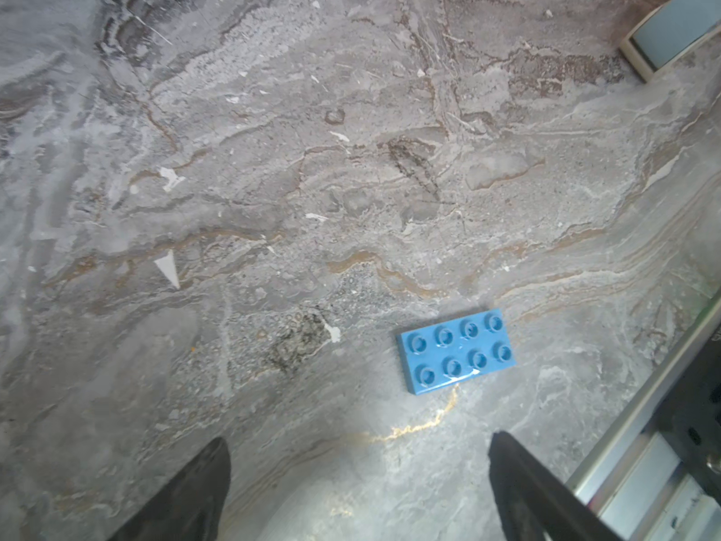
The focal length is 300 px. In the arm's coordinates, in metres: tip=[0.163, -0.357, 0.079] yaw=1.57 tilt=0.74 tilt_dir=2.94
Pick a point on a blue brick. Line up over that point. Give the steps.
Blue brick: at (463, 348)
Where the gripper would land: (337, 412)
Offset right in the image ≈ 0.069 m
Offset up in the image ≈ 0.031 m
Image right, in the arm's axes = (cos(yaw), sin(yaw)) = (cos(1.57), sin(1.57)) = (0.001, 1.000)
Image up, in the arm's axes = (-sin(yaw), cos(yaw)) = (-1.000, 0.001)
Move = offset right · image right + offset up · image up = 0.069 · (0.001, 1.000) + 0.031 · (-1.000, 0.001) = (-0.031, 0.069) m
New position = tip + move = (0.163, -0.357) + (-0.031, 0.069) = (0.132, -0.288) m
Distance to move = √((-0.031)² + 0.069²) = 0.076 m
Lined up before the move (within 0.02 m)? 0.076 ≥ 0.02, so no
